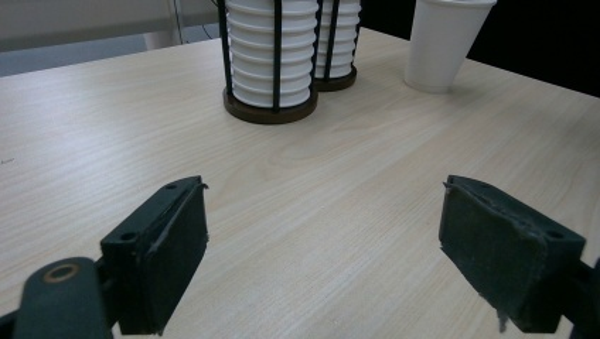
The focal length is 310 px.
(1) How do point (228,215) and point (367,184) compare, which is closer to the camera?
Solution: Should be point (228,215).
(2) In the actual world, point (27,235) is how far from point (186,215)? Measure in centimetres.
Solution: approx 18.4 cm
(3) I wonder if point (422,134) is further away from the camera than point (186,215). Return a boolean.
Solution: true
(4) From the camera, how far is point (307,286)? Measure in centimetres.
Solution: Estimated at 17.9 cm.
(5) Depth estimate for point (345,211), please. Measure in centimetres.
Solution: Approximately 22.8 cm.
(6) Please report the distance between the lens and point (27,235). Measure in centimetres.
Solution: Depth: 19.4 cm.
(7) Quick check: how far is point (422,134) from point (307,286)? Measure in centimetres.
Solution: roughly 21.2 cm
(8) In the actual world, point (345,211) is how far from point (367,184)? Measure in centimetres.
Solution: approx 3.8 cm
